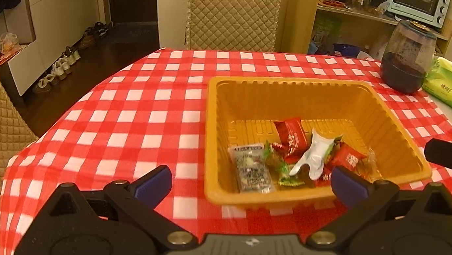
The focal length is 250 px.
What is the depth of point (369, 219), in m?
0.07
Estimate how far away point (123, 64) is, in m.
2.03
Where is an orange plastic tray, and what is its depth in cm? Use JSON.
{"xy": [242, 106], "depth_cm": 38.4}
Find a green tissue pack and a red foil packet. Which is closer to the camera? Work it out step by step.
Green tissue pack: pixel (447, 83), depth: about 51.1 cm
Red foil packet: pixel (293, 145), depth: about 31.9 cm
Comparison: 31.9 < 51.1
Closer: red foil packet
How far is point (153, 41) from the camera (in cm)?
240.1
